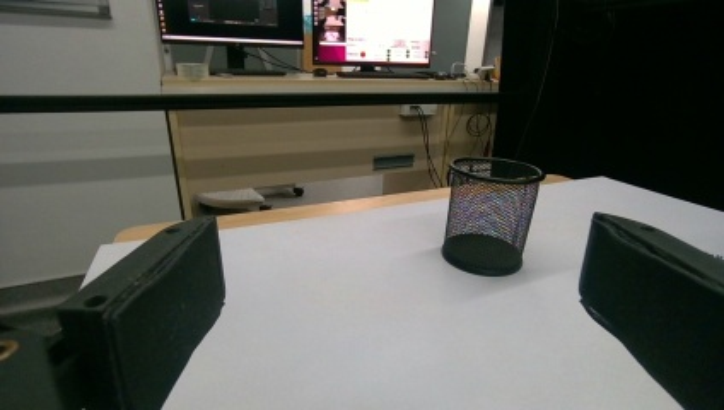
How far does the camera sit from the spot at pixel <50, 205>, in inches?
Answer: Approximately 47.3 inches.
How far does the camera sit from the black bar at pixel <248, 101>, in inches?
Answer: Approximately 42.4 inches.
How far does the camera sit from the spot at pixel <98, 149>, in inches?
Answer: Approximately 47.3 inches.
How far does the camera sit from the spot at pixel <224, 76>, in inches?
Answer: Approximately 54.2 inches.
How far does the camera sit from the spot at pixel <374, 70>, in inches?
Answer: Approximately 73.5 inches.
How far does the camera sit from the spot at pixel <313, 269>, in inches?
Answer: Approximately 14.3 inches.
